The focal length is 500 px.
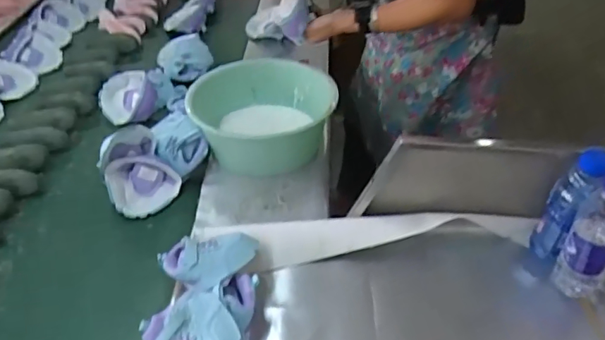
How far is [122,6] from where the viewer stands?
1664 mm

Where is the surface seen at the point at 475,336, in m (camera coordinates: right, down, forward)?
(0.269, 0.258, 0.785)

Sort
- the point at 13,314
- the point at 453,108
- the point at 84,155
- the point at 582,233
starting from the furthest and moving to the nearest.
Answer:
the point at 453,108, the point at 84,155, the point at 13,314, the point at 582,233

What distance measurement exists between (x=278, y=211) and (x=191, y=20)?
0.899 m

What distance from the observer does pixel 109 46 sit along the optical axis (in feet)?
4.657

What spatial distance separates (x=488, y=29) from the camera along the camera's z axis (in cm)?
113.5

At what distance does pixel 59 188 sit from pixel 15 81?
1.515 ft

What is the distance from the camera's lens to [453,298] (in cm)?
80.7

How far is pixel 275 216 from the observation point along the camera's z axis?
93.3cm

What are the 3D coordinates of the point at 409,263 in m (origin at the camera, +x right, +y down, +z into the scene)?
(0.172, 0.151, 0.814)

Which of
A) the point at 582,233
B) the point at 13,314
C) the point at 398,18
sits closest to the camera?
the point at 582,233

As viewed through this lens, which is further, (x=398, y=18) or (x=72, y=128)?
(x=72, y=128)

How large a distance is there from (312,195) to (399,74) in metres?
0.417

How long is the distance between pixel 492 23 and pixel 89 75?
0.996 metres

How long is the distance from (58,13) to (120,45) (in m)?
0.326

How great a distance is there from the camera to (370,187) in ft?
2.767

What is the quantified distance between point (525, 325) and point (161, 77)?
3.343 feet

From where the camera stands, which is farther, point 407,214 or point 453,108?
point 453,108

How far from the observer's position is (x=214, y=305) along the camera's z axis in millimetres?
690

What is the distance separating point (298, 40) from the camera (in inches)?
41.28

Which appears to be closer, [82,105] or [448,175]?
[448,175]

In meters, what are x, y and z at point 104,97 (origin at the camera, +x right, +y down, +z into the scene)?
(-0.479, -0.175, 1.219)

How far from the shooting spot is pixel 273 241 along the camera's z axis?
0.866m
